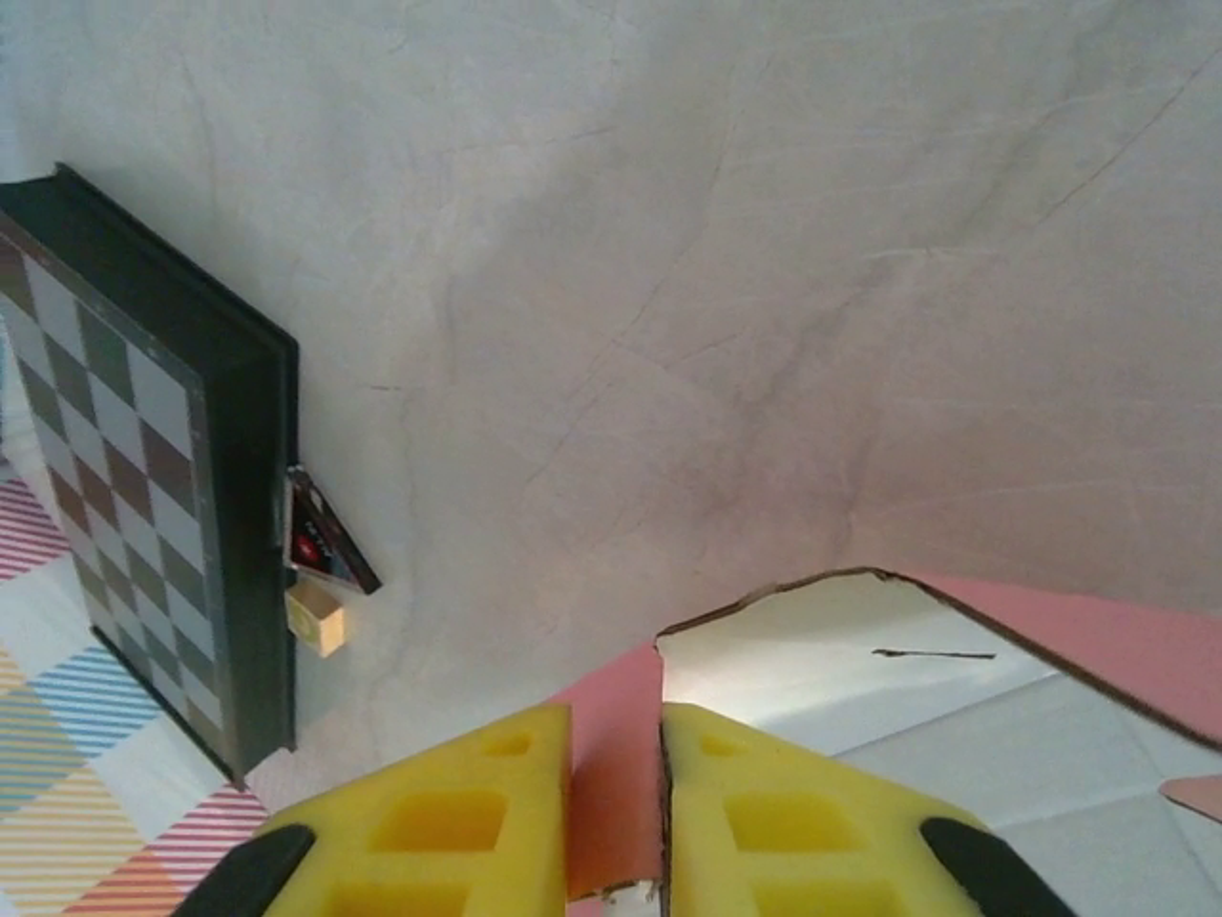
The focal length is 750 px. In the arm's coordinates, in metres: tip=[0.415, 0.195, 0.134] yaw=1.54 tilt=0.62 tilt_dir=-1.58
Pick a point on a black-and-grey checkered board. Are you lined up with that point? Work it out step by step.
Black-and-grey checkered board: pixel (111, 415)
Where the gripper would land if it went straight down: (899, 422)
Offset right in the picture ~ -0.344 m
Offset up in the picture ~ -0.065 m
Picture right, in the arm's axes = (cos(yaw), sin(yaw)) = (cos(1.54), sin(1.54)) = (0.031, 1.000)
Picture up, in the arm's axes = (-sin(yaw), cos(yaw)) = (-1.000, 0.031)
Move = offset right * picture right + offset up * picture up = -0.344 * (0.031, 1.000) + (-0.065) * (-1.000, 0.031) = (0.054, -0.346) m
Target = tip + move = (0.415, 0.195) + (0.054, -0.346) = (0.469, -0.151) m
Length of the move = sqrt(0.054**2 + (-0.346)**2) = 0.350 m
Lined up (within 0.02 m)? 0.350 >= 0.02, so no
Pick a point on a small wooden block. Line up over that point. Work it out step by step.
Small wooden block: pixel (316, 612)
Where the gripper would land if it went straight down: (899, 422)
Offset right in the picture ~ -0.265 m
Offset up in the picture ~ -0.169 m
Picture right, in the arm's axes = (cos(yaw), sin(yaw)) = (cos(1.54), sin(1.54)) = (0.031, 1.000)
Picture up, in the arm's axes = (-sin(yaw), cos(yaw)) = (-1.000, 0.031)
Move = offset right * picture right + offset up * picture up = -0.265 * (0.031, 1.000) + (-0.169) * (-1.000, 0.031) = (0.161, -0.270) m
Target = tip + move = (0.415, 0.195) + (0.161, -0.270) = (0.576, -0.075) m
Length of the move = sqrt(0.161**2 + (-0.270)**2) = 0.314 m
Lined up before moving (within 0.02 m)? 0.314 >= 0.02, so no
